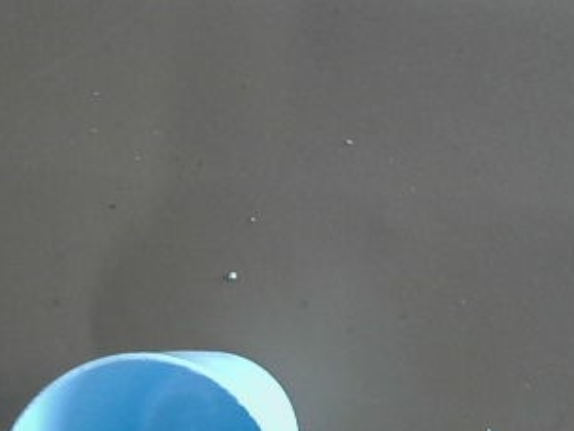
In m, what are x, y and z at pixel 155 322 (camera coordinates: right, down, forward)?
(-0.045, 0.037, 0.306)

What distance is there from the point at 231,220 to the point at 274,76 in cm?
5.2

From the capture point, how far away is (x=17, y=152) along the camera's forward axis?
31.4 centimetres

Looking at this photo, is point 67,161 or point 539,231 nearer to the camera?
point 539,231

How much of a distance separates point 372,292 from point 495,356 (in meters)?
0.05

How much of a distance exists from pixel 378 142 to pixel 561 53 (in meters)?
0.07

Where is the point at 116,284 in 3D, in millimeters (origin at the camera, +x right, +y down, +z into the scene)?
(-59, 24, 308)

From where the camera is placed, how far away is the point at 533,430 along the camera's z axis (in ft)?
0.94

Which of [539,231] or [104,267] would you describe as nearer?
[539,231]

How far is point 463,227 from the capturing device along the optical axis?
29.0 centimetres

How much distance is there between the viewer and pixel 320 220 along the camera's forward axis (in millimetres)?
297

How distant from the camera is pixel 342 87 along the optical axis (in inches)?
11.68

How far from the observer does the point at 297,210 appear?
0.980 ft

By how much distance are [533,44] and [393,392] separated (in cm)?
12.6

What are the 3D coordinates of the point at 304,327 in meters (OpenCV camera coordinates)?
(0.006, 0.038, 0.298)

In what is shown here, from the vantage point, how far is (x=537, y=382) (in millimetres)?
286

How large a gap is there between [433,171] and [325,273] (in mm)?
50

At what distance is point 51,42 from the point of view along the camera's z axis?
31.2cm

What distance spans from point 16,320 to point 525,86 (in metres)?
0.19

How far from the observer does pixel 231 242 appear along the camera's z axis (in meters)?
0.30
